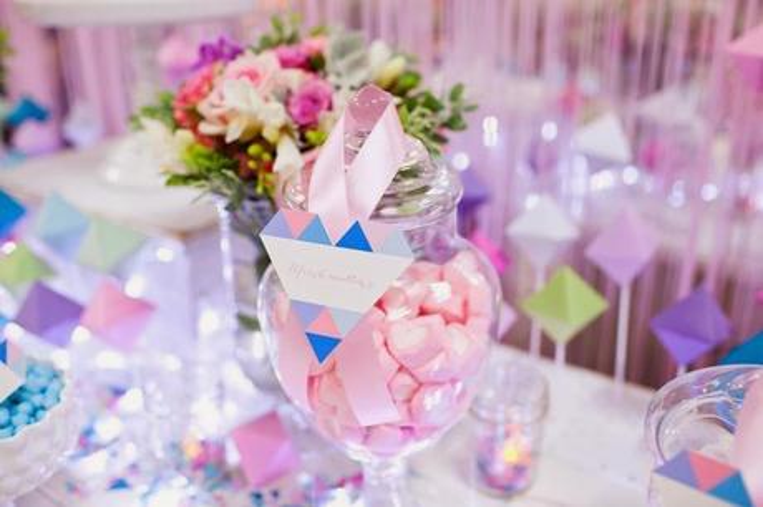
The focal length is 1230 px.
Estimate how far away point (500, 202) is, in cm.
133.9
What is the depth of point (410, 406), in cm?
84.2
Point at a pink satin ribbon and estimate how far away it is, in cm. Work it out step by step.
Pixel: (339, 209)
Edge pixels: (359, 421), (365, 86)
Span in the image = sqrt((365 - 359)^2 + (421 - 86)^2) = 335 px
True span: about 22.1 cm
Depth = focal length * true span / span in the image = 1230 * 22.1 / 335 = 81.1 cm
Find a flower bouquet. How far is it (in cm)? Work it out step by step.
Pixel: (284, 111)
Edge pixels: (158, 138), (460, 85)
Span in the image = sqrt((460 - 158)^2 + (138 - 85)^2) = 307 px
True span: about 23.8 cm
Depth = focal length * true span / span in the image = 1230 * 23.8 / 307 = 95.4 cm
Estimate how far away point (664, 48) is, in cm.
117.7
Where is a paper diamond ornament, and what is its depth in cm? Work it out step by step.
Pixel: (334, 272)
Edge pixels: (261, 236), (382, 294)
Span in the image = sqrt((382 - 261)^2 + (294 - 236)^2) = 134 px
True span: about 8.6 cm
Depth = focal length * true span / span in the image = 1230 * 8.6 / 134 = 78.9 cm
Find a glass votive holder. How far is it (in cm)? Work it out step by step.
Pixel: (508, 426)
Edge pixels: (501, 496), (516, 362)
Span in the image = sqrt((516 - 501)^2 + (496 - 362)^2) = 135 px
True span: about 10.7 cm
Depth = focal length * true span / span in the image = 1230 * 10.7 / 135 = 97.5 cm
